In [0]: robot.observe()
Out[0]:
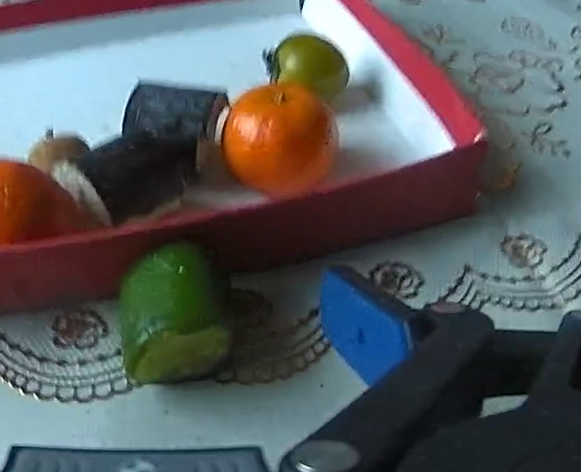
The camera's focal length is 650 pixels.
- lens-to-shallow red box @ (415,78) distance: 27 centimeters
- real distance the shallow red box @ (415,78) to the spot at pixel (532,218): 8 centimeters
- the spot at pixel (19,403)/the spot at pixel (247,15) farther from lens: The spot at pixel (247,15)
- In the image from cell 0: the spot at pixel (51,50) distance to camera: 32 centimeters
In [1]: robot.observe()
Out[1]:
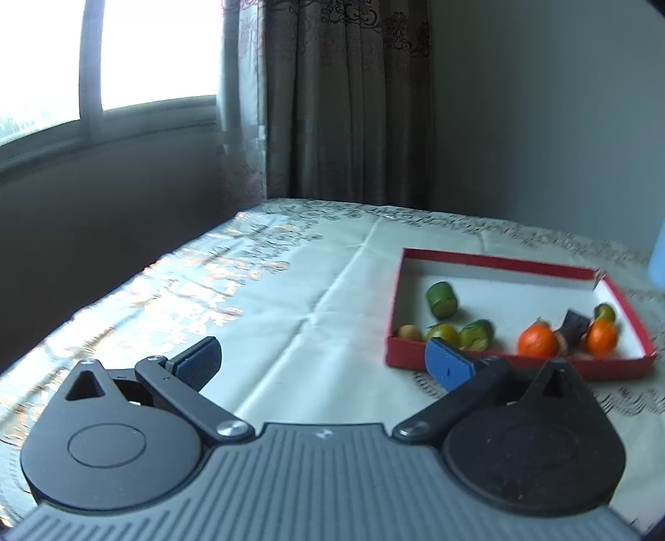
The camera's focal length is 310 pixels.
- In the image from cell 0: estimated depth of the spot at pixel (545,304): 21 centimeters
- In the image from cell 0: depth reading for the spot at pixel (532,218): 24 centimeters
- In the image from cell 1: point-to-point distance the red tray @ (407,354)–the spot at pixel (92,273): 81 centimeters
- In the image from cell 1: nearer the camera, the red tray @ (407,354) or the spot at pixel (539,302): The red tray @ (407,354)
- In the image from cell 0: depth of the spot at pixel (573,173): 26 centimeters
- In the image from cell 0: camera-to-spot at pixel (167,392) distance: 18 centimeters
